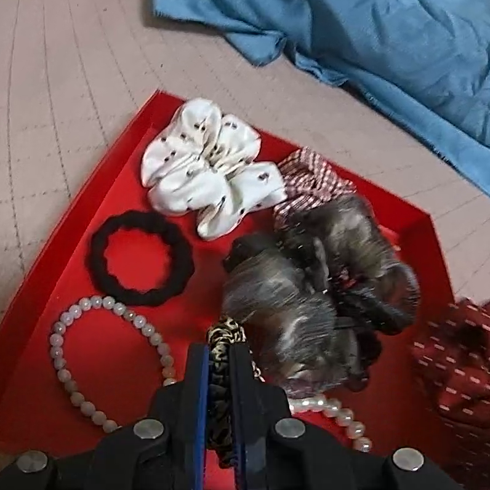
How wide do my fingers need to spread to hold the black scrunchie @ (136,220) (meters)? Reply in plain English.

The black scrunchie @ (136,220) is approximately 0.053 m in width.

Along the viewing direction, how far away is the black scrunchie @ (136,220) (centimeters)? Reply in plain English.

From where the picture was taken, the black scrunchie @ (136,220) is about 19.6 cm away.

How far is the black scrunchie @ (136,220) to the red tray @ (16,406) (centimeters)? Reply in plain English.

A straight line from the black scrunchie @ (136,220) to the red tray @ (16,406) would be 11.2 cm long.

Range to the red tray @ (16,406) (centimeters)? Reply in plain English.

Along the camera's viewing axis, the red tray @ (16,406) is 12.6 cm out.

